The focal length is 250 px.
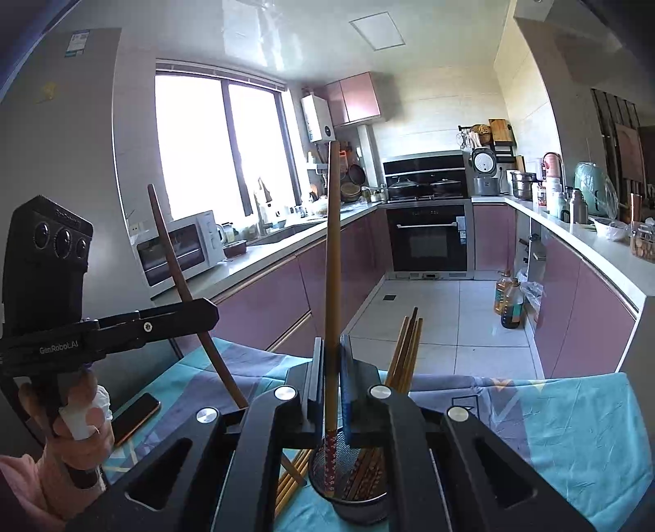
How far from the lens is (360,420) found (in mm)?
71

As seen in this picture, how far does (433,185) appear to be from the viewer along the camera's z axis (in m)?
2.116

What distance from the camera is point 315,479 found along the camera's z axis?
16.2cm

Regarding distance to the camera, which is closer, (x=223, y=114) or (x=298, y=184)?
(x=223, y=114)

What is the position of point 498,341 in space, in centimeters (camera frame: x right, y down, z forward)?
(108.5, 37.0, 132.8)

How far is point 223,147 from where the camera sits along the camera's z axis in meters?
1.542

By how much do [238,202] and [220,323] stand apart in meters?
1.221

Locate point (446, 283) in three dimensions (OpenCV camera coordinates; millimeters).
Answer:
(1103, -1, 2226)

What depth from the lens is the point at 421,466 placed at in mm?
46

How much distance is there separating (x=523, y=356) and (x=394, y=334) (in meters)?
0.901

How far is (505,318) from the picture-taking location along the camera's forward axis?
1.421 m

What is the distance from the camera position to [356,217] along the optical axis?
6.157 feet

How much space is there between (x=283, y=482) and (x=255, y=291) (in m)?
0.809

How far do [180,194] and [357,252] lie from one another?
1.343m

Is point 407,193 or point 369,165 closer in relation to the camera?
point 407,193

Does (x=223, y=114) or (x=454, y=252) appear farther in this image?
(x=454, y=252)

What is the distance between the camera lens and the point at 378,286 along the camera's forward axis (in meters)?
2.402

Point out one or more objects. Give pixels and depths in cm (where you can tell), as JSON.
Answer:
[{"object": "phone", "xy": [137, 413], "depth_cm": 34.4}, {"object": "black mesh holder", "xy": [352, 488]}, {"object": "lighter bamboo chopstick", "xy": [333, 266]}]
